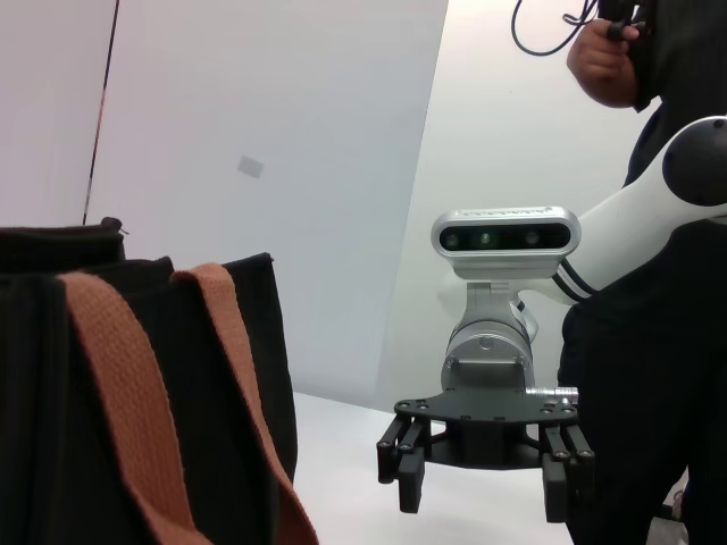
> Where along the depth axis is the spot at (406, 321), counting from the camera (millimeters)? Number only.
1844
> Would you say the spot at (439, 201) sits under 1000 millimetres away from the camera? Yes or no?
No.
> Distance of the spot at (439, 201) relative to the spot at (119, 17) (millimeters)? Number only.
1070
